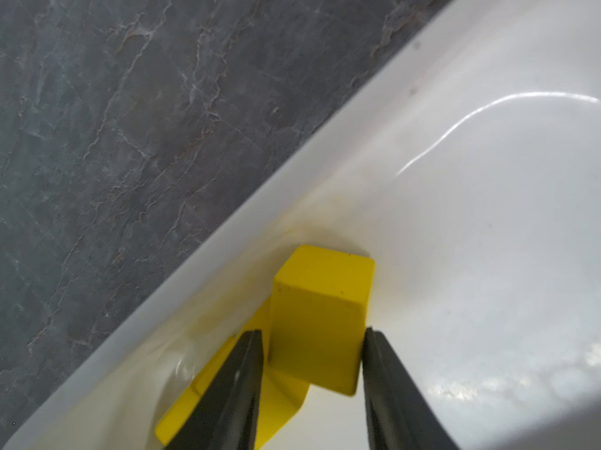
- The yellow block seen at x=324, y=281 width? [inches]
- The yellow block seen at x=324, y=281 is roughly 1.1 inches across.
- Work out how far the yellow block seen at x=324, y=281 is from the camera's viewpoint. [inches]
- From the viewpoint of this photo, the yellow block seen at x=324, y=281 is 3.6 inches away.
